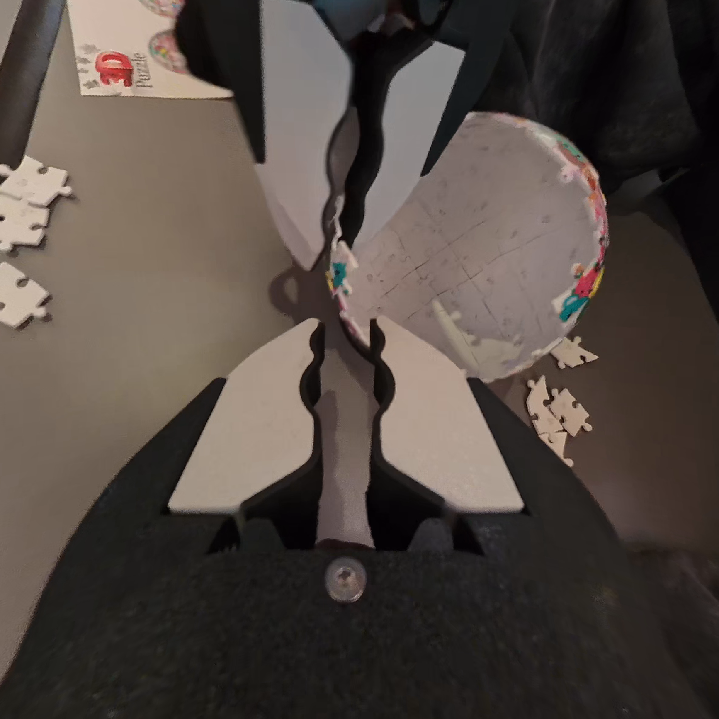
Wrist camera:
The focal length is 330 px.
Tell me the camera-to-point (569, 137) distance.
30.9 centimetres.
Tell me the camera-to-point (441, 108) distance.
11.4 centimetres.
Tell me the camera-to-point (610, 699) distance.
4.1 centimetres.
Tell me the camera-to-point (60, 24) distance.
22.1 centimetres.
